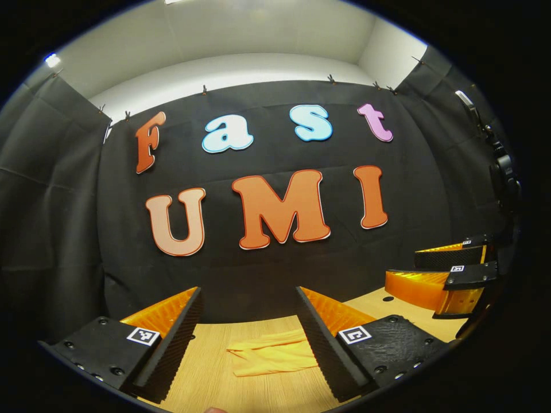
(1) Tell me how far into the scene point column 214, row 152 sits, measured from the camera.
1) 56 inches 2) 30 inches
Solution: 2
(2) Estimate how far from the lens point column 146, row 263 is.
1) 16 inches 2) 27 inches
Solution: 2
(3) how far point column 146, row 263 from point column 287, row 213
1) 13 inches 2) 28 inches 3) 6 inches
Solution: 2
(4) Camera-to-point column 169, row 133 range?
1) 22 inches 2) 31 inches 3) 44 inches
Solution: 2
